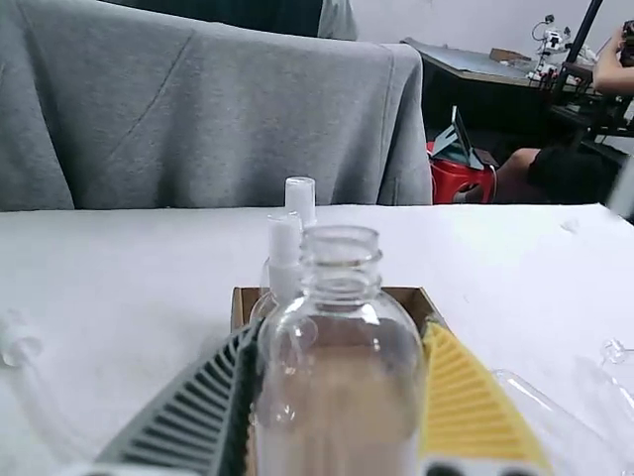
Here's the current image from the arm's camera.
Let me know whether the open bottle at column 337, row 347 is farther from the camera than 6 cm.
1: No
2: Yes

2

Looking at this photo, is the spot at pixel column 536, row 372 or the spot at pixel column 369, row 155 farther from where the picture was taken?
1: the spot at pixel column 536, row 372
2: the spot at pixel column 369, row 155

2

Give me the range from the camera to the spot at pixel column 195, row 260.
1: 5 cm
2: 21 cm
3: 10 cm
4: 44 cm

4

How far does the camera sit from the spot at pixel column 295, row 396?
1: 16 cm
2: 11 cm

2

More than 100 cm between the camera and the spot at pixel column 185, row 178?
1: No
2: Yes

1

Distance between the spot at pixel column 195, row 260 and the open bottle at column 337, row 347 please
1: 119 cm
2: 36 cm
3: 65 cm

2

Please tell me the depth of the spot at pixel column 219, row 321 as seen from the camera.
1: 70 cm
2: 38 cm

2

